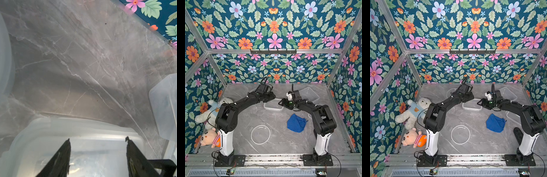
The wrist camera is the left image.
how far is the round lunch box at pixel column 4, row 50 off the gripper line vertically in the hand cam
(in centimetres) Looks like 7.2 cm up.
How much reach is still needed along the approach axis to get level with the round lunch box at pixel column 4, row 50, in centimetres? The round lunch box at pixel column 4, row 50 is 7.4 cm ahead.
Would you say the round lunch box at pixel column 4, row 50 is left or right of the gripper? Going by the photo, left.
